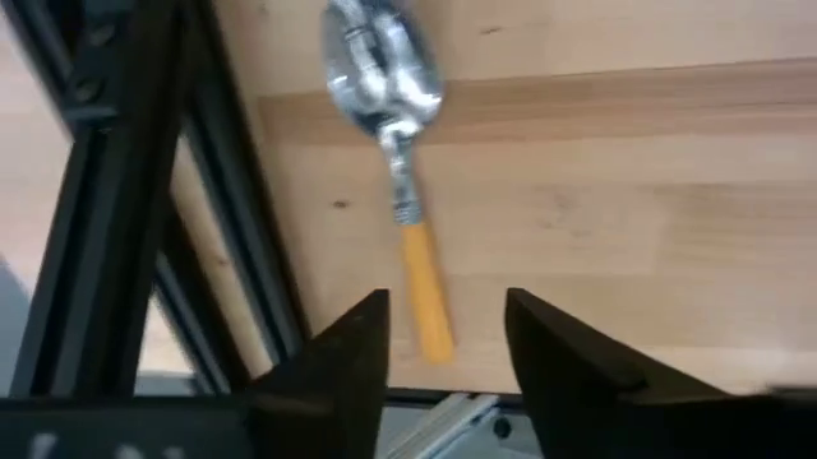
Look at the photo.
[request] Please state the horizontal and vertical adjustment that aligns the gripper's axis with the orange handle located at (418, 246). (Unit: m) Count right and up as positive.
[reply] [-0.007, -0.026]
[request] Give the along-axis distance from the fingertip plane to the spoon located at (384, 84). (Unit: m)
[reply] 0.084
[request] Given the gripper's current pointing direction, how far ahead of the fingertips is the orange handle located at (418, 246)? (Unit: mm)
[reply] 106
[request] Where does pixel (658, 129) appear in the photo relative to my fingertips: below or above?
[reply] above
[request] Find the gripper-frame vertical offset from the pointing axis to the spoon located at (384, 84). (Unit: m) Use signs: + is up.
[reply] 0.055
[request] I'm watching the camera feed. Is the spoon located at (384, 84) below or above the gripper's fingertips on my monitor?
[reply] above
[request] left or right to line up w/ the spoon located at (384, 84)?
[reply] left
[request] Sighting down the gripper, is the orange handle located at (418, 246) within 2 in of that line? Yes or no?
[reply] yes
